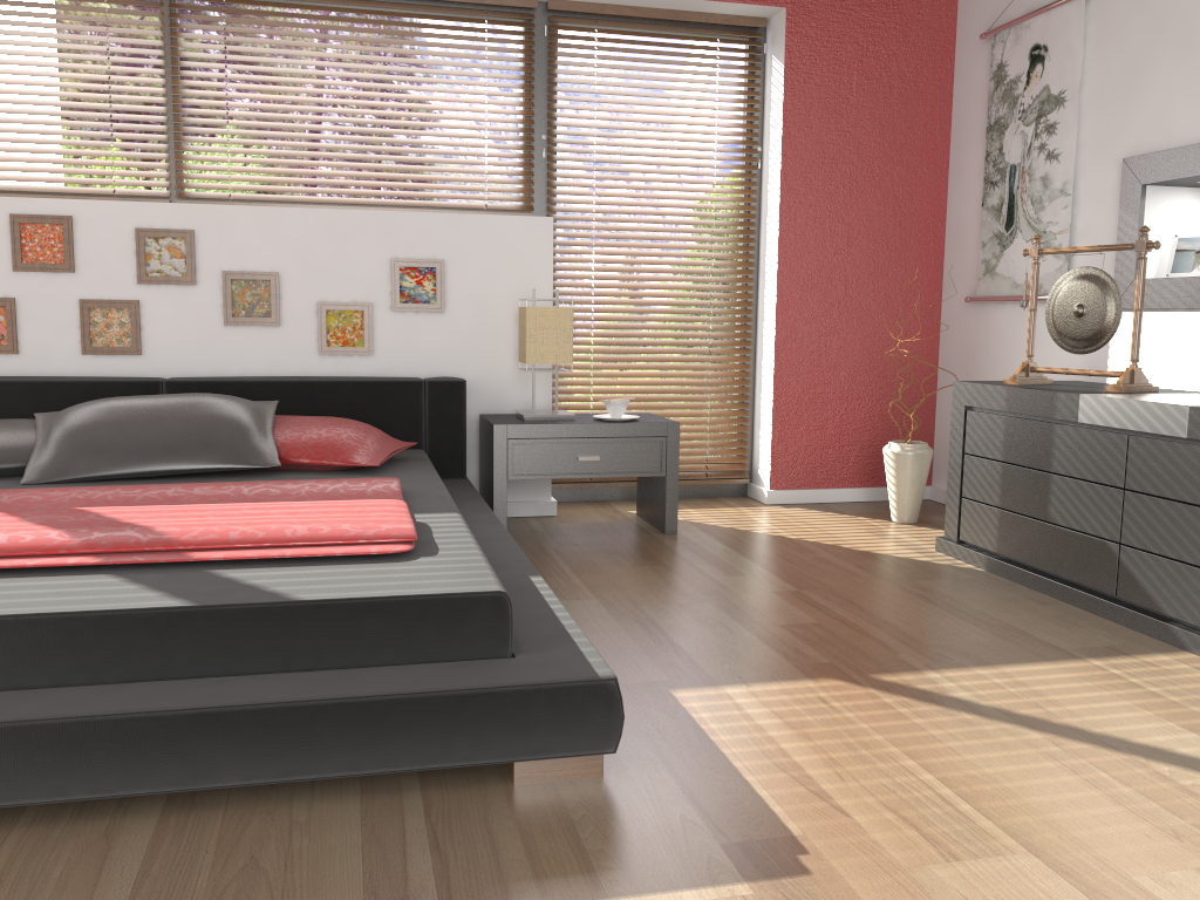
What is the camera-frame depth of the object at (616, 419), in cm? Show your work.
Opposite edges: (592, 417), (639, 417)
True size across the line of sight ≈ 17.9 cm
Size in pixels = 639 − 592 = 47 px
Focal length ≈ 1040 px
Distance from the camera = focal length × true size ÷ size in pixels = 1040 × 17.9 ÷ 47 = 396.1 cm
